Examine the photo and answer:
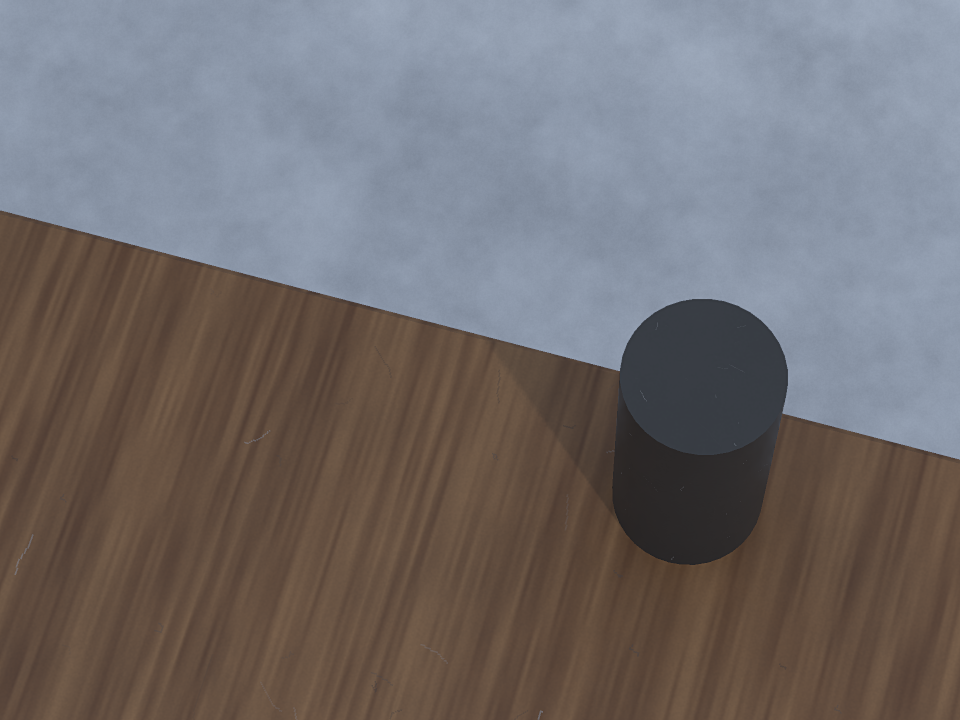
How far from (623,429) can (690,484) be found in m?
0.022

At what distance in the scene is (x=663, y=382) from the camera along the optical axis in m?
0.696

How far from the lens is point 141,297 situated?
0.804m

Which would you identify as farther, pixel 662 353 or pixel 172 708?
pixel 172 708

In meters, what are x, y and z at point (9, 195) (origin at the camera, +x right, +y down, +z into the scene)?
(-0.292, -0.102, 1.750)

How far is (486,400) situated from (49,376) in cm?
12.4

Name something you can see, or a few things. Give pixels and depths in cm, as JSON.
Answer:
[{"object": "cylinder", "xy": [696, 429], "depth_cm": 69.1}]

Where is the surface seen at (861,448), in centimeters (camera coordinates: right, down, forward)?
(10.6, 2.5, 78.2)

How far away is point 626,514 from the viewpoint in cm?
76.0

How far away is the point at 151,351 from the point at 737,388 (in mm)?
187

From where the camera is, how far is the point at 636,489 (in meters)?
0.734

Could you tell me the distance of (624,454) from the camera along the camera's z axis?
724 millimetres

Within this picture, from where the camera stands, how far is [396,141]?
1.758 m

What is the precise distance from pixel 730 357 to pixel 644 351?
2.1cm

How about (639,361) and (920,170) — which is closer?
(639,361)

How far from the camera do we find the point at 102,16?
179.5 cm

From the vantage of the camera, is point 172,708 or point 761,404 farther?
point 172,708

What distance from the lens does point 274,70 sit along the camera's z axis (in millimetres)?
1778
